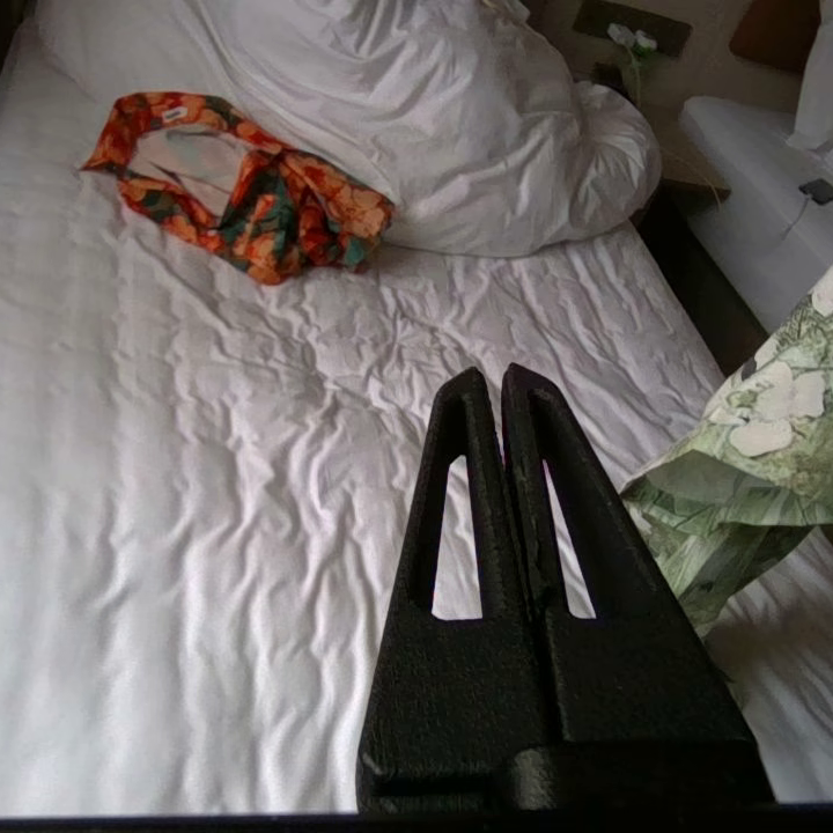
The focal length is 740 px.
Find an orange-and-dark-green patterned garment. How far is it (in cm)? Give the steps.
Position in the image: (245, 194)
Endpoints: (110, 114), (362, 264)
Apparent size = √((362 − 110)² + (264 − 114)²) = 293 px
Actual size ≈ 45.1 cm
Distance from the camera = focal length × actual size / apparent size = 740 × 45.1 / 293 = 113.9 cm
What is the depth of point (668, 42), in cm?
212.2
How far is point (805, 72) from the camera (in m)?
2.09
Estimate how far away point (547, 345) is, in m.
1.16
